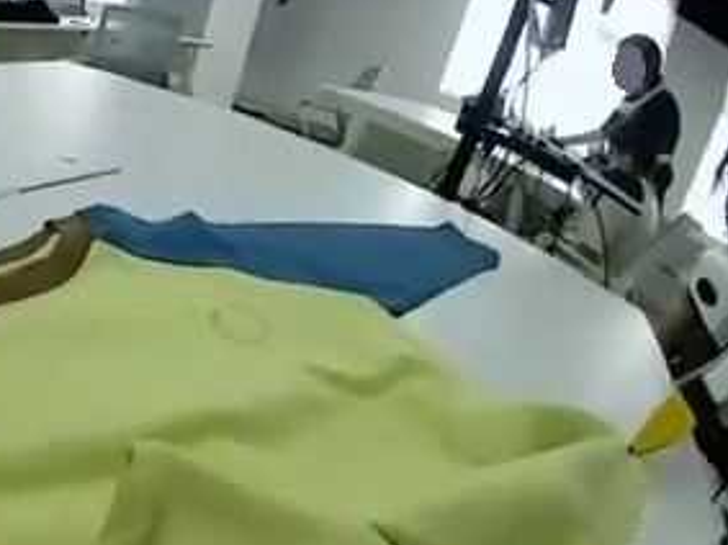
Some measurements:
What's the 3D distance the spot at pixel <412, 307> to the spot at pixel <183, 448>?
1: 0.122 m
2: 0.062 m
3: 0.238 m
3
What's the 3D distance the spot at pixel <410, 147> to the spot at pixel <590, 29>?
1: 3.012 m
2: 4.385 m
1
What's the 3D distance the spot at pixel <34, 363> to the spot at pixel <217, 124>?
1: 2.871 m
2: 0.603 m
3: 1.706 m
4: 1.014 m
2
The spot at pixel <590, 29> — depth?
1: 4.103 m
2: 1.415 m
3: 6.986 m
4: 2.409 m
1
